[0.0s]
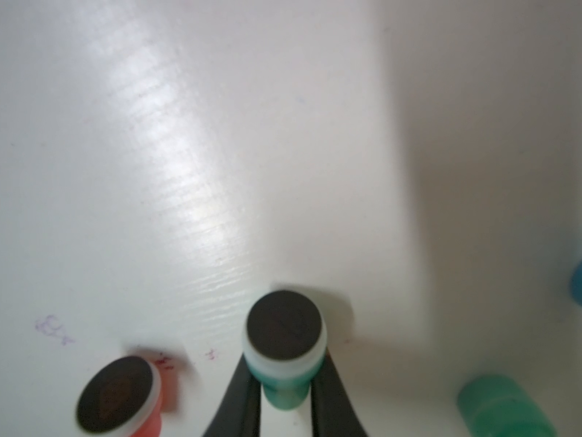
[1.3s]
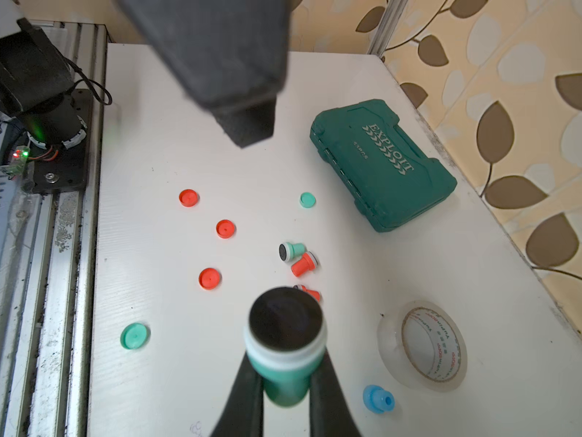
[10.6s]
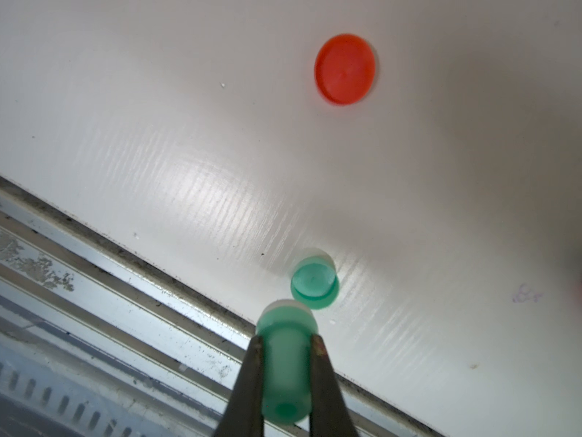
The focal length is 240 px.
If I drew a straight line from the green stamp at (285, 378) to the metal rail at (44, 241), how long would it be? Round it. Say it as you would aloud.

Sixteen centimetres.

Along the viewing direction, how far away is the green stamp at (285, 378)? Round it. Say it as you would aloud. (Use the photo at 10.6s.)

Seven centimetres.

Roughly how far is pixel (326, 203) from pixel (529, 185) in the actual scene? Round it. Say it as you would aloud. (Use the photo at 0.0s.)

Six centimetres.

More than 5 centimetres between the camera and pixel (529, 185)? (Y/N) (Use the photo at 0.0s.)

Y.

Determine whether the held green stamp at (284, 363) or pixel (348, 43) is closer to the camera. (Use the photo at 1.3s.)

The held green stamp at (284, 363).

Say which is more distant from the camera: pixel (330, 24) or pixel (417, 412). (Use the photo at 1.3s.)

Pixel (330, 24).

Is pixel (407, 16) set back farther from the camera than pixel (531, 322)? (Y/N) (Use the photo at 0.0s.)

N.

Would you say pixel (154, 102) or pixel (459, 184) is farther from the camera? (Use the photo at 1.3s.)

Pixel (459, 184).

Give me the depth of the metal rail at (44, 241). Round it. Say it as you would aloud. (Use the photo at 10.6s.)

Fourteen centimetres.

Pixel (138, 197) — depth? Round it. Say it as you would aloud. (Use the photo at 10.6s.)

Thirteen centimetres.

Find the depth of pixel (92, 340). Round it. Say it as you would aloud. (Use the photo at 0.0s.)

Ten centimetres.

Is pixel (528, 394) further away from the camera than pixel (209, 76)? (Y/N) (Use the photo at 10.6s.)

Y.

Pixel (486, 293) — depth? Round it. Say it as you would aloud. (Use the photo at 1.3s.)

Forty-two centimetres.

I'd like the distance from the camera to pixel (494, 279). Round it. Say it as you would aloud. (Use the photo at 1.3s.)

Forty-three centimetres.

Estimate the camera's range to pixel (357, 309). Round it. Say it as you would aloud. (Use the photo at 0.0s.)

Nine centimetres.

